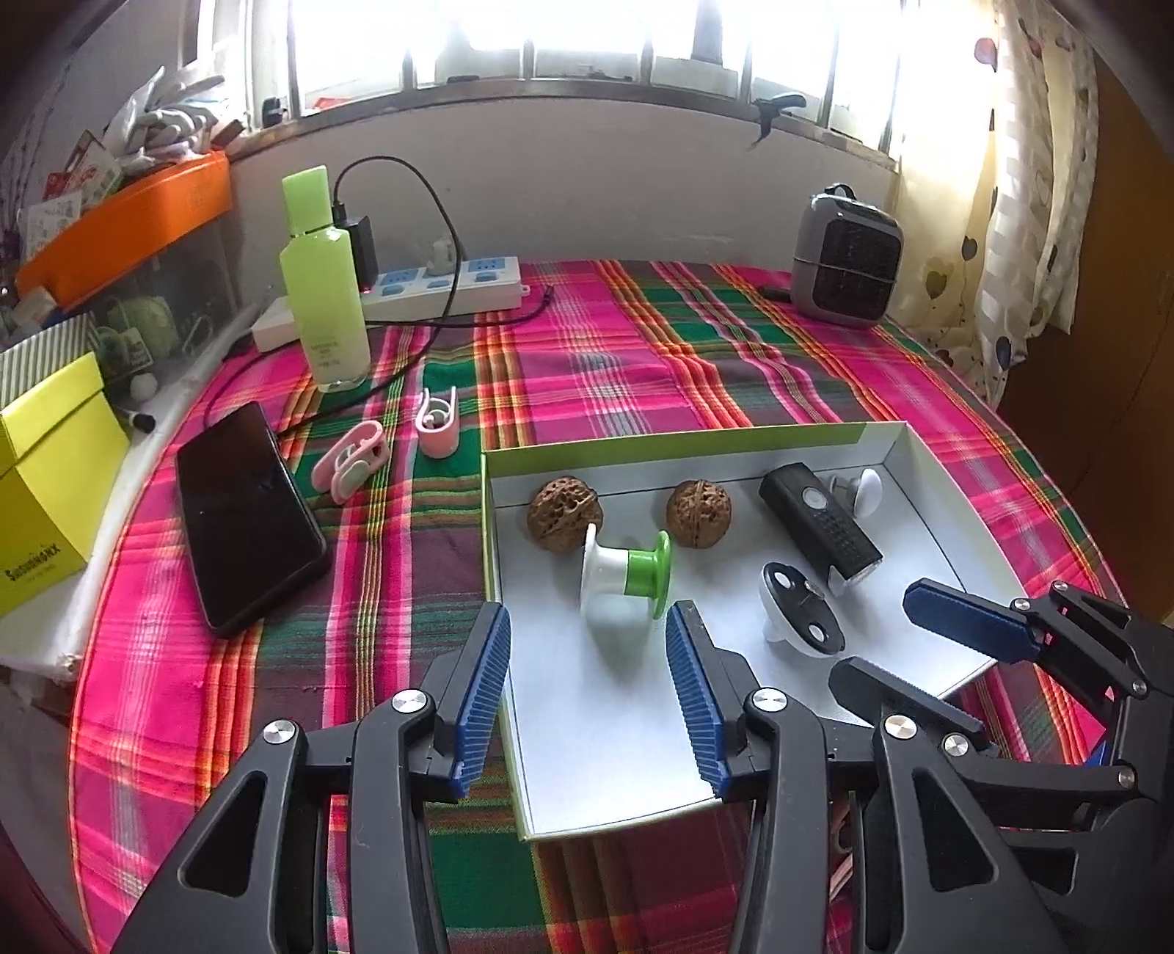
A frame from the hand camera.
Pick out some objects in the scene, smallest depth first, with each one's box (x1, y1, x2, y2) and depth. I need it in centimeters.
1. white shallow box: [482, 423, 1024, 839], 14.1 cm
2. black and white oval object: [759, 562, 845, 658], 15.0 cm
3. green and white spool: [580, 523, 671, 619], 15.9 cm
4. black rectangular device: [759, 463, 882, 596], 16.9 cm
5. brown walnut: [527, 476, 603, 555], 17.5 cm
6. black smartphone: [176, 402, 330, 637], 17.6 cm
7. brown walnut: [666, 480, 732, 549], 18.2 cm
8. pink clip: [311, 420, 390, 505], 20.3 cm
9. light green bottle: [280, 166, 371, 393], 21.0 cm
10. pink clip: [415, 386, 460, 459], 23.8 cm
11. gray portable heater: [790, 183, 903, 327], 32.8 cm
12. white power strip: [252, 257, 524, 352], 33.8 cm

